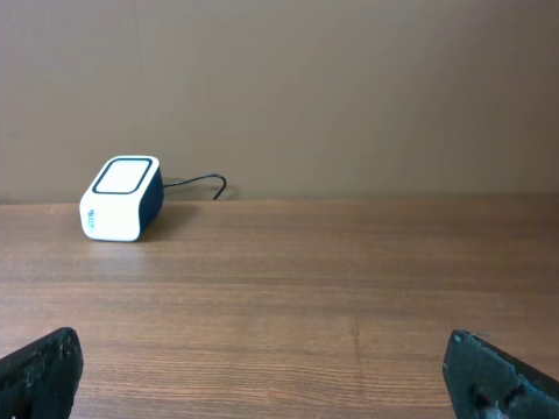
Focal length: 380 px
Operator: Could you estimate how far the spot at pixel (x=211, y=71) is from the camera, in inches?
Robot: It's 22 in away.
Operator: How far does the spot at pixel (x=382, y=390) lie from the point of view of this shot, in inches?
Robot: Roughly 12 in from the viewpoint.
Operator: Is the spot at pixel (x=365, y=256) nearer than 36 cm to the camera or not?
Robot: No.
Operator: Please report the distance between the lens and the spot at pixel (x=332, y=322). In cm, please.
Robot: Roughly 37 cm from the viewpoint.
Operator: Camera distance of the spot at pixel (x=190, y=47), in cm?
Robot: Its depth is about 55 cm.
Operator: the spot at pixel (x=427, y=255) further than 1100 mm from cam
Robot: No.
